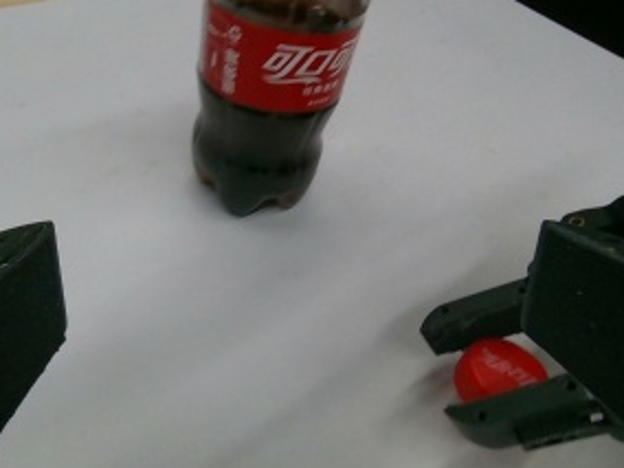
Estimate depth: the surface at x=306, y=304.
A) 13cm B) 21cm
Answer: B)
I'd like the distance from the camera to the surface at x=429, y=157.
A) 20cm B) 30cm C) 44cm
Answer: B)
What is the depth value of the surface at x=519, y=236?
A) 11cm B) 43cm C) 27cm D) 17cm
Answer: C)
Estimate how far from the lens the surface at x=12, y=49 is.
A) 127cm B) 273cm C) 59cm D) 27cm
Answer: D)
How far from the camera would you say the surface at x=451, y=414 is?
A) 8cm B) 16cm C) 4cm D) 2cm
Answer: B)
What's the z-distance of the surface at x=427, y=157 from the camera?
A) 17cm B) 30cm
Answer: B)
